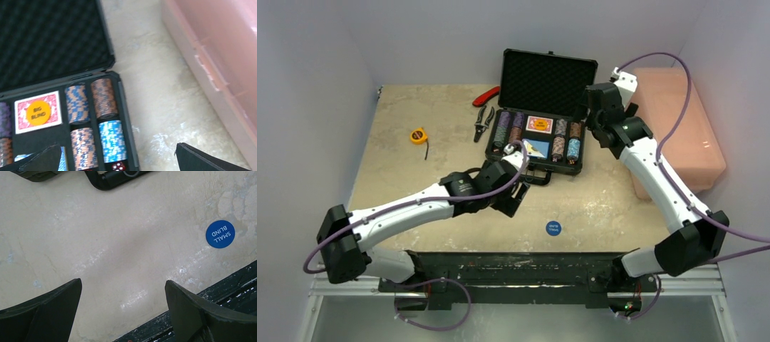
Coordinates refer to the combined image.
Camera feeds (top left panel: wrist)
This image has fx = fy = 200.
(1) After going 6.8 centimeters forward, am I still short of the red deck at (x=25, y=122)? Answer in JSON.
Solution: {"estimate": true}
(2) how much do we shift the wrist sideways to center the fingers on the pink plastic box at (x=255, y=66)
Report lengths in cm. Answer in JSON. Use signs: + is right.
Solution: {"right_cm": 15.8}
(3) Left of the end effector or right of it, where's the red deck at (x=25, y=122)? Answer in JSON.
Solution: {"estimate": "left"}
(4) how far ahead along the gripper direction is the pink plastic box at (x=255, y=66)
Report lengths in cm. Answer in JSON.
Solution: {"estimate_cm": 10.7}
